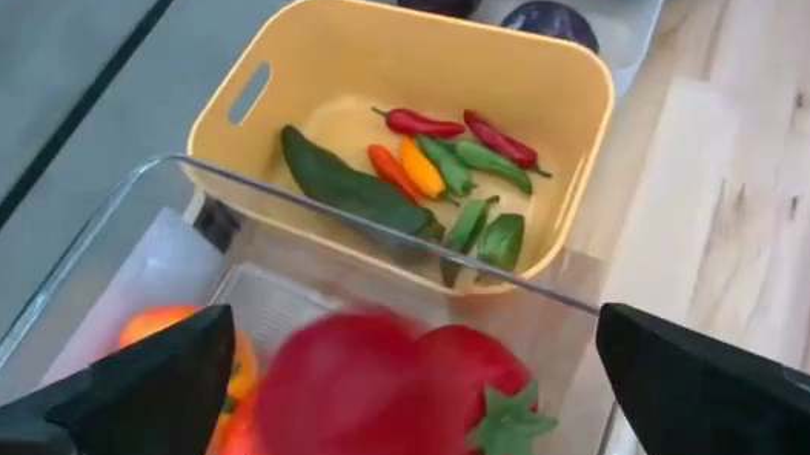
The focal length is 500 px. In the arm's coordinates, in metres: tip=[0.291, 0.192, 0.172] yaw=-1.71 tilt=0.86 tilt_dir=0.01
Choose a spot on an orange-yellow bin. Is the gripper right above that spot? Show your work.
Orange-yellow bin: at (357, 54)
Going straight down, the gripper lands at: (450, 437)
Offset right in the picture ≈ -0.040 m
Offset up in the picture ≈ 0.231 m
Picture right, in the arm's axes = (cos(yaw), sin(yaw)) = (cos(-1.71), sin(-1.71)) = (-0.139, -0.990)
Picture up, in the arm's axes = (-sin(yaw), cos(yaw)) = (0.990, -0.139)
Move = offset right * picture right + offset up * picture up = -0.040 * (-0.139, -0.990) + 0.231 * (0.990, -0.139) = (0.234, 0.007) m
New position = tip + move = (0.291, 0.192) + (0.234, 0.007) = (0.525, 0.199) m
Length of the move = sqrt(0.234^2 + 0.007^2) = 0.234 m
Lined up (within 0.02 m)? 0.234 >= 0.02, so no
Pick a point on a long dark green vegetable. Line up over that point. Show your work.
Long dark green vegetable: at (337, 185)
Going straight down, the gripper lands at: (450, 437)
Offset right in the picture ≈ -0.055 m
Offset up in the picture ≈ 0.142 m
Picture right, in the arm's axes = (cos(yaw), sin(yaw)) = (cos(-1.71), sin(-1.71)) = (-0.139, -0.990)
Picture up, in the arm's axes = (-sin(yaw), cos(yaw)) = (0.990, -0.139)
Move = offset right * picture right + offset up * picture up = -0.055 * (-0.139, -0.990) + 0.142 * (0.990, -0.139) = (0.148, 0.035) m
New position = tip + move = (0.291, 0.192) + (0.148, 0.035) = (0.439, 0.227) m
Length of the move = sqrt(0.148^2 + 0.035^2) = 0.152 m
Lined up to begin with (within 0.02 m)? 0.152 >= 0.02, so no
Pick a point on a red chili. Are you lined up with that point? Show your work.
Red chili: at (408, 123)
Going straight down, the gripper lands at: (450, 437)
Offset right in the picture ≈ -0.011 m
Offset up in the picture ≈ 0.197 m
Picture right, in the arm's axes = (cos(yaw), sin(yaw)) = (cos(-1.71), sin(-1.71)) = (-0.139, -0.990)
Picture up, in the arm's axes = (-sin(yaw), cos(yaw)) = (0.990, -0.139)
Move = offset right * picture right + offset up * picture up = -0.011 * (-0.139, -0.990) + 0.197 * (0.990, -0.139) = (0.197, -0.016) m
New position = tip + move = (0.291, 0.192) + (0.197, -0.016) = (0.488, 0.176) m
Length of the move = sqrt(0.197^2 + (-0.016)^2) = 0.198 m
Lined up (within 0.02 m)? 0.198 >= 0.02, so no
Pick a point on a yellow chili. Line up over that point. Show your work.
Yellow chili: at (421, 171)
Going straight down, the gripper lands at: (450, 437)
Offset right in the picture ≈ -0.005 m
Offset up in the picture ≈ 0.159 m
Picture right, in the arm's axes = (cos(yaw), sin(yaw)) = (cos(-1.71), sin(-1.71)) = (-0.139, -0.990)
Picture up, in the arm's axes = (-sin(yaw), cos(yaw)) = (0.990, -0.139)
Move = offset right * picture right + offset up * picture up = -0.005 * (-0.139, -0.990) + 0.159 * (0.990, -0.139) = (0.158, -0.017) m
New position = tip + move = (0.291, 0.192) + (0.158, -0.017) = (0.449, 0.175) m
Length of the move = sqrt(0.158^2 + (-0.017)^2) = 0.159 m
Lined up to begin with (within 0.02 m)? 0.159 >= 0.02, so no
